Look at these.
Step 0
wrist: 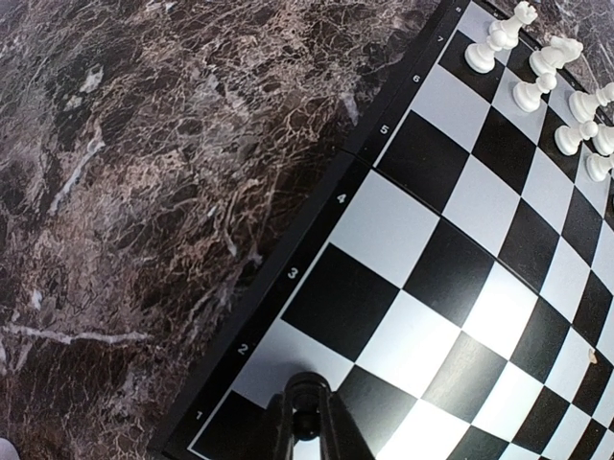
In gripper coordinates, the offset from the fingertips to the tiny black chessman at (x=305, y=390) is 0.001 m left, 0.008 m up and 0.000 m forward.
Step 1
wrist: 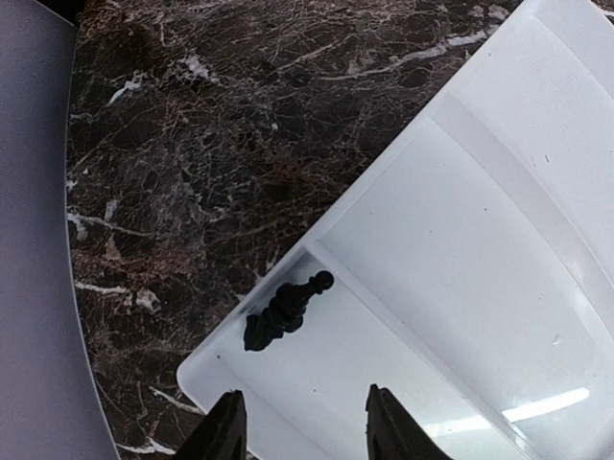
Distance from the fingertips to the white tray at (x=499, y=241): 0.111 m.
